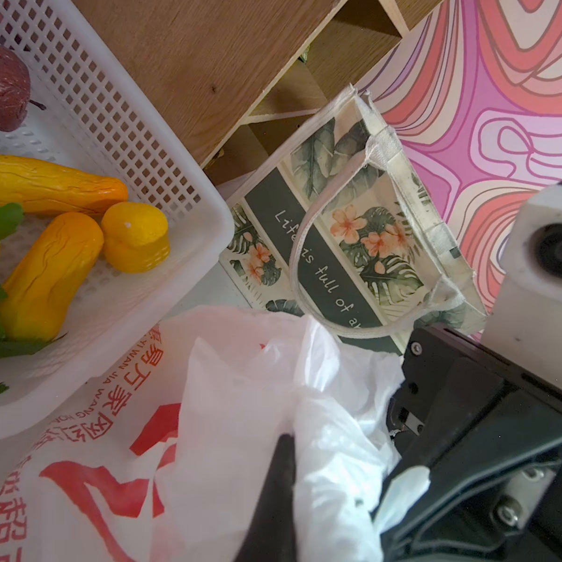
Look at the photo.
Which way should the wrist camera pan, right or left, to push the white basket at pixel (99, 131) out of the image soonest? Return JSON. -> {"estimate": "right"}
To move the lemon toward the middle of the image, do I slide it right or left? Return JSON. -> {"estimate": "right"}
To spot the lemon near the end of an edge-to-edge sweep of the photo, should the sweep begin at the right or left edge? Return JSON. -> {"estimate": "right"}
